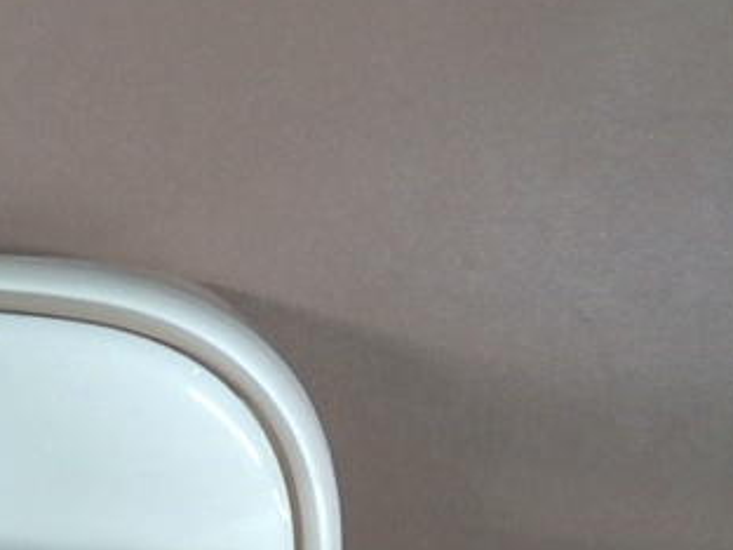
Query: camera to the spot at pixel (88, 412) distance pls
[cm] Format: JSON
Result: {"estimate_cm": 15.6}
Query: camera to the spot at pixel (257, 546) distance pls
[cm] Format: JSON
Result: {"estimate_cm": 16.1}
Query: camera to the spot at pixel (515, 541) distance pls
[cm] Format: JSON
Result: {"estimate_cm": 30.7}
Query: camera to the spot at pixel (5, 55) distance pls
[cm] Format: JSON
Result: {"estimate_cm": 27.4}
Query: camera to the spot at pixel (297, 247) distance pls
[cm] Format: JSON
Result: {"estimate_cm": 29.1}
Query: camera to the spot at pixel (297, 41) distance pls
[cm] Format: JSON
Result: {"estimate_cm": 28.7}
